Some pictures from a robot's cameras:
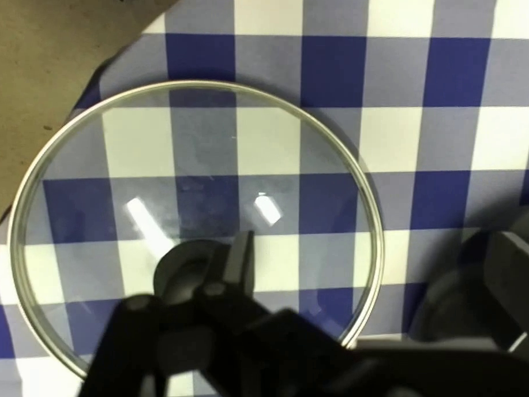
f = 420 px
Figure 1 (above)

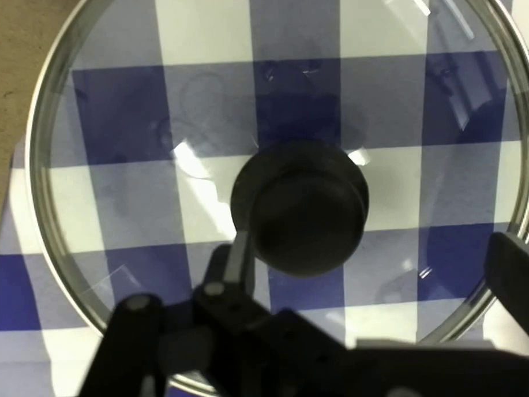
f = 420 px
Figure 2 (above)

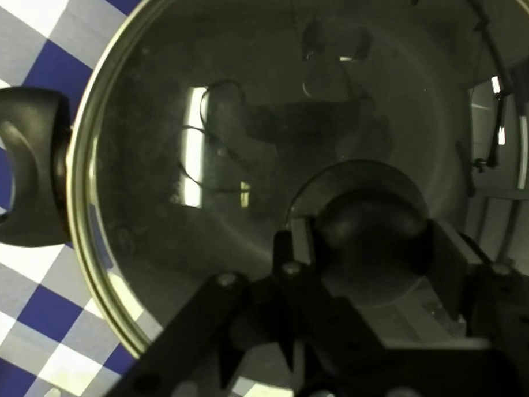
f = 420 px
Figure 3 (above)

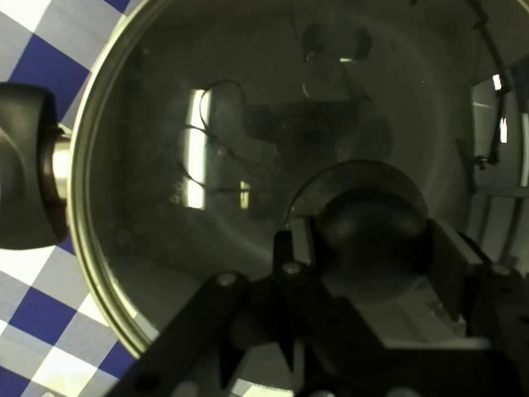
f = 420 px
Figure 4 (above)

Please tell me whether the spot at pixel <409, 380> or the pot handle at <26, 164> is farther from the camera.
the pot handle at <26, 164>

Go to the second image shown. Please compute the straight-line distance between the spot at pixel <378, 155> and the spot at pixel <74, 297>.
16.8 centimetres

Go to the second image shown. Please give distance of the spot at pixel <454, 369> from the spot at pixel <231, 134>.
14.4 centimetres

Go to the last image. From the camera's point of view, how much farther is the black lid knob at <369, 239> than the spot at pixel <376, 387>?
7.3 centimetres

